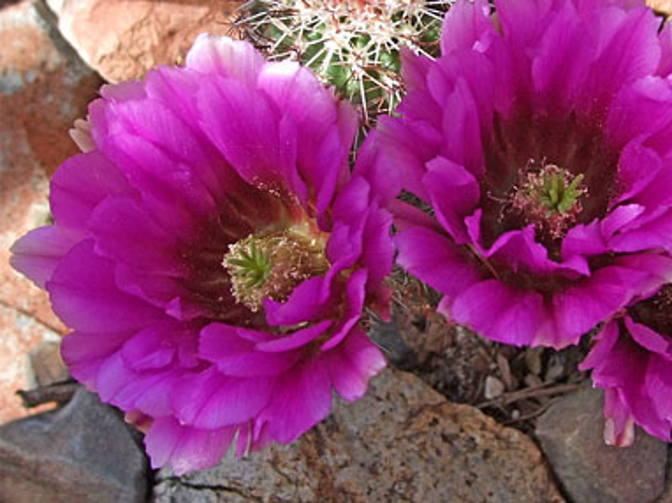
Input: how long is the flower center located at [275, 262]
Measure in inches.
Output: 0.8 inches
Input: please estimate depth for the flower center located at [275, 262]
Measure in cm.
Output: 28.0 centimeters
